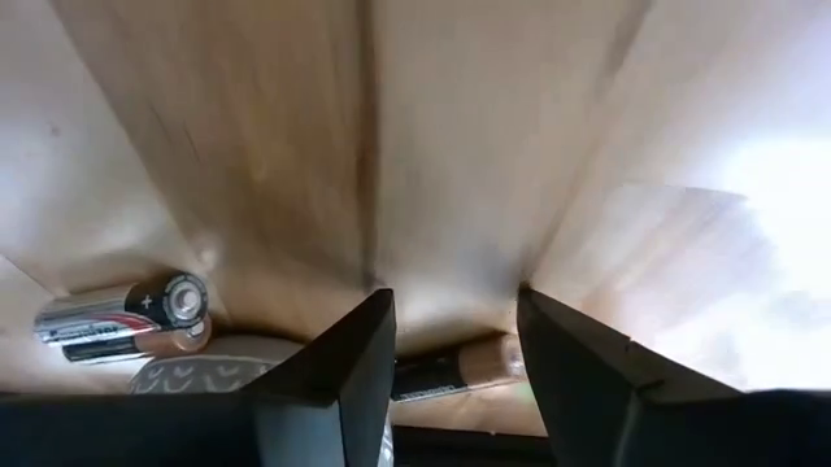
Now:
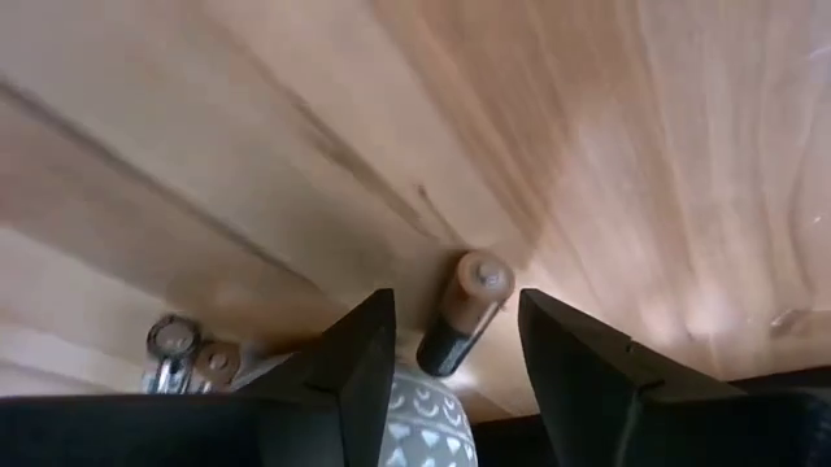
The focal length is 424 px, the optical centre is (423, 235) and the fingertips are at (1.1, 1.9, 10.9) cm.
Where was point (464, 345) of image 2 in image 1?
[449, 393]
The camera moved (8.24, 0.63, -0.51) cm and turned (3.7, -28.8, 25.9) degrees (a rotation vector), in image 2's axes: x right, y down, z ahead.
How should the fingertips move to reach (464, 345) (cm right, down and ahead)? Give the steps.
Match in image 1: (449, 393)
Lens distortion: small
Corrected for the turn = (449, 393) rotated by (-3.7, 28.8, -25.9) degrees = (788, 375)
Disparity in x = 788 − 464 = 324 px
Pixels from centre = 788 − 423 = 365 px
Depth = (focal length × move right − pixels from centre × move ahead) ÷ disparity = (424 × 8.24 − 365 × (-0.51)) ÷ 324 = (3493.76 − (-186.15)) ÷ 324 = 3679.91 ÷ 324 = 11.4 cm
Right of the camera = (x − centre x) × depth ÷ focal length = (464 − 423) × 11.4 ÷ 424 = 1.1 cm
Down from the camera = (y − centre y) × depth ÷ focal length = (345 − 235) × 11.4 ÷ 424 = 3.0 cm
Offset = (right, down, depth) − fingertips = (1.1, 3.0, 11.4) − (1.1, 1.9, 10.9) = (0.0, 1.1, 0.5) cm
Between the fingers? maybe
